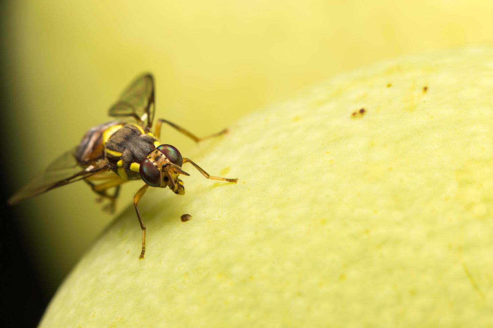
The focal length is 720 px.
> Can you tell how far the fly at [122, 154] is from the camera?
3.1 cm
